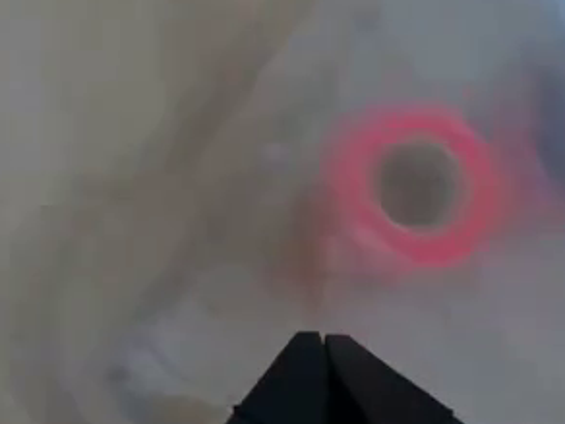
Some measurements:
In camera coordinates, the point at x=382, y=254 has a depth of 247 mm.
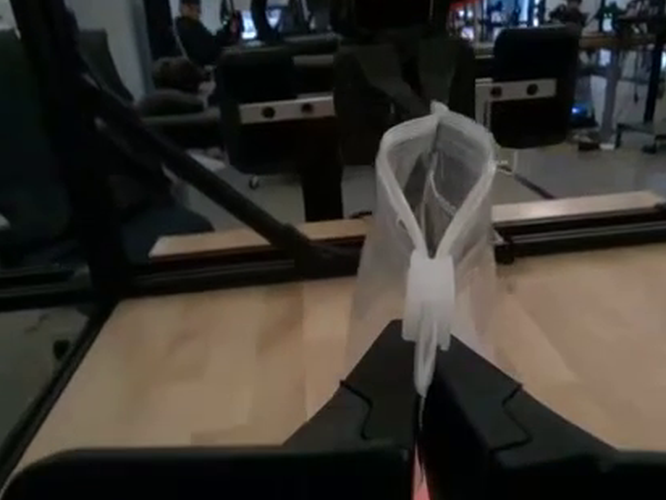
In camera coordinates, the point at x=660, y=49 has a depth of 4006 mm.
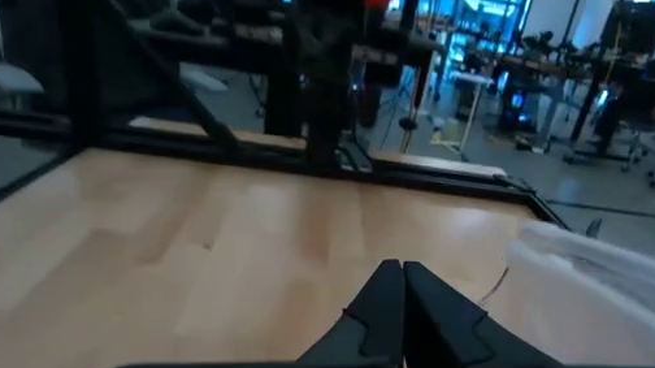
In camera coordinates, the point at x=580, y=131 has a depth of 4319 mm.
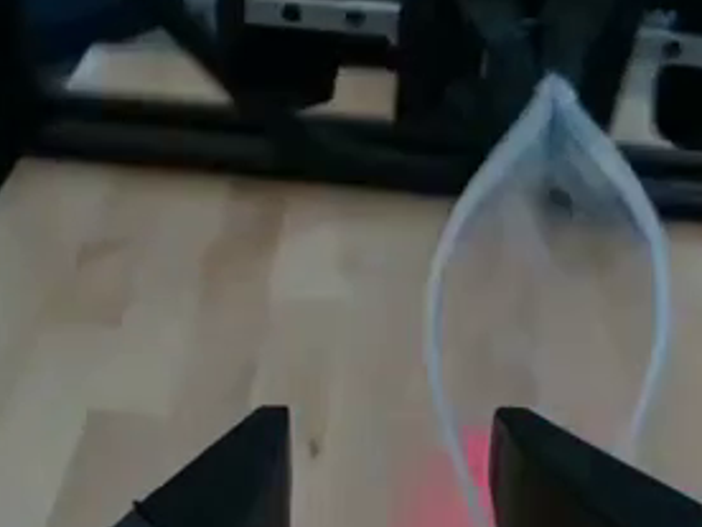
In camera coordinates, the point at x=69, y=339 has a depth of 478 mm.
